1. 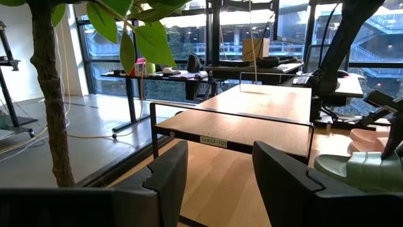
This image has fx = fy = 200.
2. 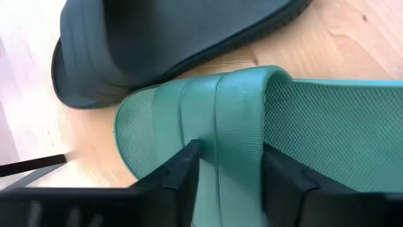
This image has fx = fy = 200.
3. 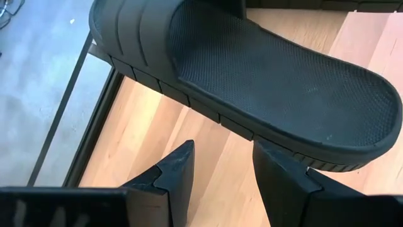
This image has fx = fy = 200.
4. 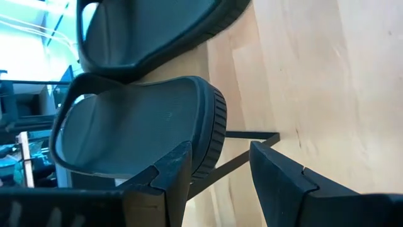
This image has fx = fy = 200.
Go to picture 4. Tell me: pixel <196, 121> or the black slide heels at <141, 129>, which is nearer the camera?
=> pixel <196, 121>
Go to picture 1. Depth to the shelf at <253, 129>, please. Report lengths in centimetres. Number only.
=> 28.3
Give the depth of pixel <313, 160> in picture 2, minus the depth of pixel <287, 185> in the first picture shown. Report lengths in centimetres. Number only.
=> 3.6
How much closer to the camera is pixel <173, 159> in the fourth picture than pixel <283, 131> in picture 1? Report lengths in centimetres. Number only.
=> 19.4
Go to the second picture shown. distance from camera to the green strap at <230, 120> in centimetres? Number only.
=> 9.3
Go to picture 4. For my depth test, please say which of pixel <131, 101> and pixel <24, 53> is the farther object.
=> pixel <24, 53>
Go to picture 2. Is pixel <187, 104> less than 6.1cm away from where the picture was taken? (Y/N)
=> N
